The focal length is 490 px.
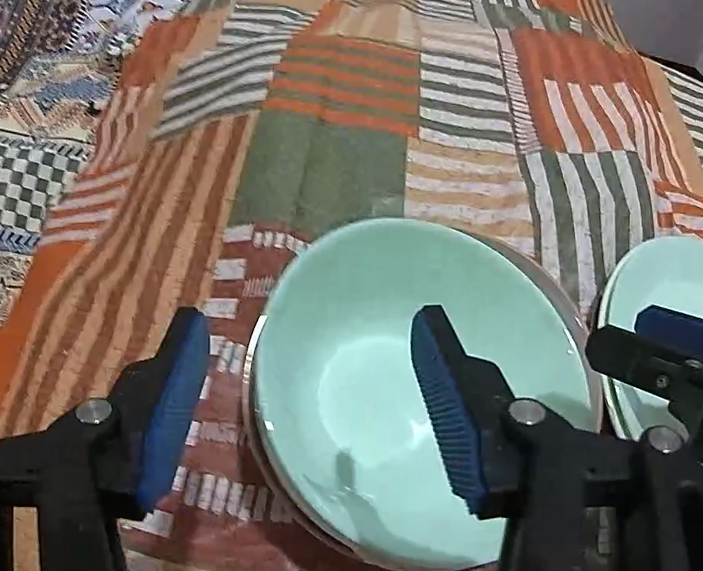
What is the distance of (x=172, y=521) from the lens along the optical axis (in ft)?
0.630

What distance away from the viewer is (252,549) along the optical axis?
18.8 centimetres

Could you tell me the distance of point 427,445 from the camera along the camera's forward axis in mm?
206

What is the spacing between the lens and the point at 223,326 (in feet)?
0.808

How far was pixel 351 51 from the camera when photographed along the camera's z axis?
0.375 m

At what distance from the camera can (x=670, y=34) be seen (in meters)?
1.714

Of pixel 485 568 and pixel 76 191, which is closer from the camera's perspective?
pixel 485 568

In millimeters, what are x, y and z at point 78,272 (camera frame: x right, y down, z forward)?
(-184, -3, 294)

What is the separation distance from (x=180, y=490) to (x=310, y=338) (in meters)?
0.096

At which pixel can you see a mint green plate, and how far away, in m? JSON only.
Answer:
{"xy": [684, 284], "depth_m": 0.275}

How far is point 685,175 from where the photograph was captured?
0.358m

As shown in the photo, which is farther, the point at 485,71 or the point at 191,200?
the point at 485,71

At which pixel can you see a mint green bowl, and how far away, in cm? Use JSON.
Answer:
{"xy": [359, 315], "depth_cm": 21.3}

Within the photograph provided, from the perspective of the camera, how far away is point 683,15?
1.615 meters

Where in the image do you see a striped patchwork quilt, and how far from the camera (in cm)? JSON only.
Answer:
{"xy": [376, 95], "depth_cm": 35.4}

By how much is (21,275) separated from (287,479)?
1.309 feet

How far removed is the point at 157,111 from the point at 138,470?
408 mm

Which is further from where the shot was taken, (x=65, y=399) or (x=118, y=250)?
(x=118, y=250)

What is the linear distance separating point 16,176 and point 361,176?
1.204 feet

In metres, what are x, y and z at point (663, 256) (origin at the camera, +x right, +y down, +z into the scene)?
(0.208, -0.009, 0.276)
